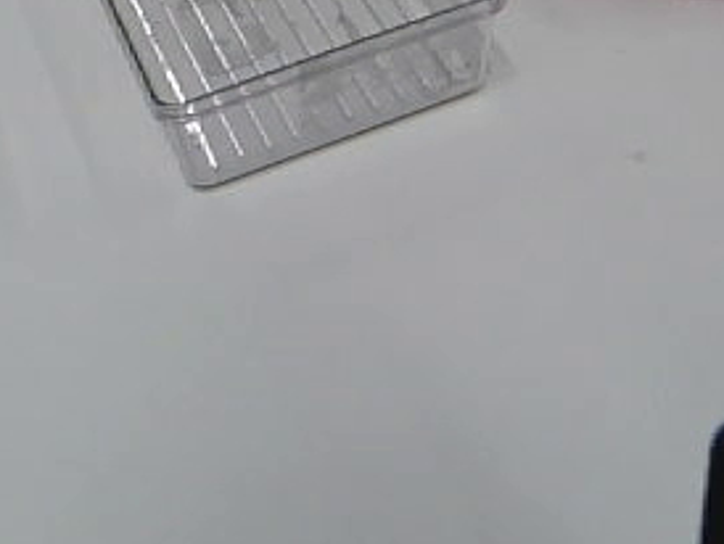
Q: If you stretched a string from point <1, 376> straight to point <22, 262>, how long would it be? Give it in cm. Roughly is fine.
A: Approximately 5 centimetres
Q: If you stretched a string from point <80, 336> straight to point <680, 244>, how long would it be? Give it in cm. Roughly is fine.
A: Approximately 20 centimetres
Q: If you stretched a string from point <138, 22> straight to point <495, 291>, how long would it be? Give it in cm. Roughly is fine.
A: Approximately 20 centimetres
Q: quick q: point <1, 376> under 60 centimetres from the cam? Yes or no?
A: Yes
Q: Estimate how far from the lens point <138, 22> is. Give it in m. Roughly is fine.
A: Approximately 0.53 metres
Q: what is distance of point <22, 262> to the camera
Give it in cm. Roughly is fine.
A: Approximately 46 centimetres
